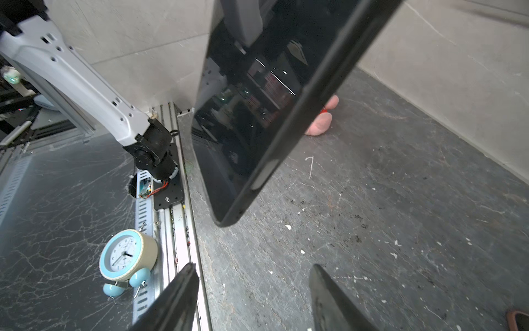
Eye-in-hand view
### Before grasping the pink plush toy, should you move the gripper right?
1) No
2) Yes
2

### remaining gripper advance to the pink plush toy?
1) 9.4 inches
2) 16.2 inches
2

